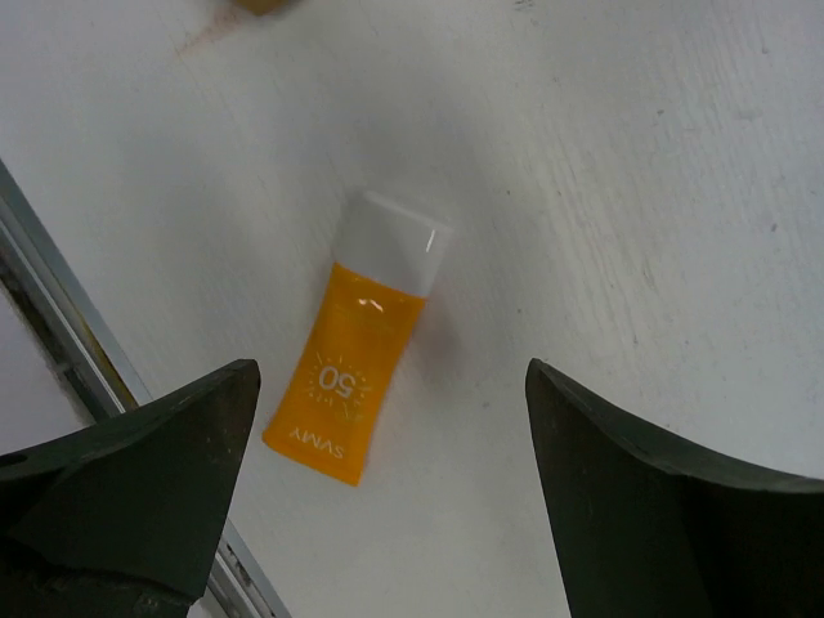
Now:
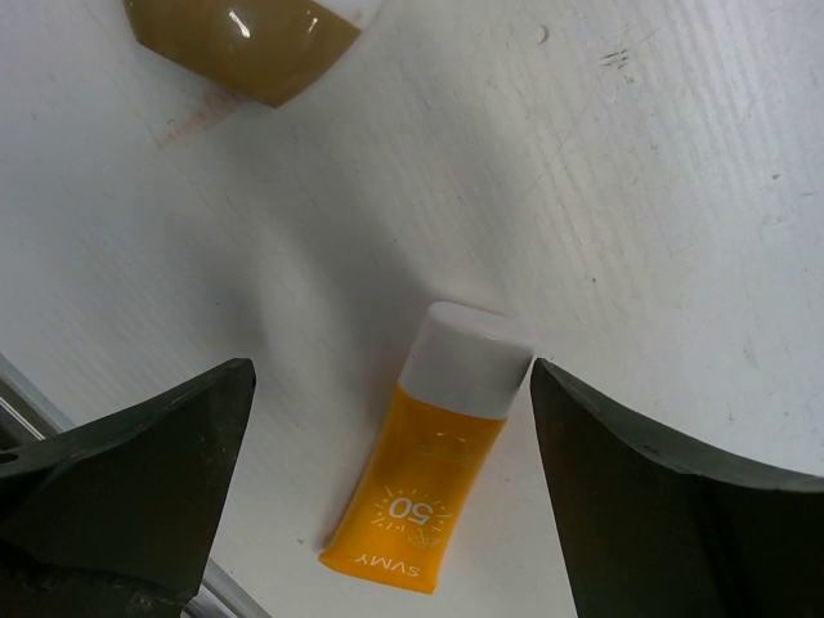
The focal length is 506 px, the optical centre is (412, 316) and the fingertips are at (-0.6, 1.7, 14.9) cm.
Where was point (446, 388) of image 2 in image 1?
[371, 258]
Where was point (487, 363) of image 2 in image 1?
[410, 241]
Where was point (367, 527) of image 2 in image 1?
[300, 397]
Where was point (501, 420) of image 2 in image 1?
[422, 298]
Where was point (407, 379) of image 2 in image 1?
[340, 248]
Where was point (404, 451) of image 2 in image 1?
[332, 316]
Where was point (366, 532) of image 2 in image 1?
[299, 402]
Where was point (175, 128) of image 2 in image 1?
[190, 40]
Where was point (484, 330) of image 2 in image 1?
[411, 215]
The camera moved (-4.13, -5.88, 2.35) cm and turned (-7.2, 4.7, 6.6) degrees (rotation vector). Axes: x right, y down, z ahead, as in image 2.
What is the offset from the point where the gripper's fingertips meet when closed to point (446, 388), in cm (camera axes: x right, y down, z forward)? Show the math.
Same point in image 1: (371, 258)
Lens distortion: small
Corrected for the turn = (371, 258) rotated by (7.2, -4.7, -6.6) degrees = (317, 199)
Shift in y = 199 - 388 = -189 px
Pixels from centre = 199 - 316 = -117 px
Depth = (focal length · move down - pixels from centre · move ahead) / shift = (506 · (-5.88) - (-117) · 2.35) / (-189) = (-2975.28 - (-274.95)) / (-189) = -2700.33 / (-189) = 14.3 cm
Right of the camera = (x - centre x) · depth / focal length = (446 - 412) · 14.3 / 506 = 1.0 cm
Down from the camera = (y - centre y) · depth / focal length = (388 - 316) · 14.3 / 506 = 2.0 cm
Offset = (right, down, depth) - fingertips = (1.0, 2.0, 14.3) - (-0.6, 1.7, 14.9) = (1.6, 0.3, -0.6) cm
Would the fingertips close on that exact spot? yes
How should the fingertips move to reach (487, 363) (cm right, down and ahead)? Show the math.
Same point in image 1: (410, 241)
Lens distortion: small
Corrected for the turn = (410, 241) rotated by (7.2, -4.7, -6.6) degrees = (355, 177)
Shift in y = 177 - 363 = -186 px
Pixels from centre = 177 - 316 = -139 px
Depth = (focal length · move down - pixels from centre · move ahead) / shift = (506 · (-5.88) - (-139) · 2.35) / (-186) = (-2975.28 - (-326.65)) / (-186) = -2648.63 / (-186) = 14.2 cm
Right of the camera = (x - centre x) · depth / focal length = (487 - 412) · 14.2 / 506 = 2.1 cm
Down from the camera = (y - centre y) · depth / focal length = (363 - 316) · 14.2 / 506 = 1.3 cm
Offset = (right, down, depth) - fingertips = (2.1, 1.3, 14.2) - (-0.6, 1.7, 14.9) = (2.7, -0.4, -0.7) cm
Would the fingertips close on that exact spot? maybe
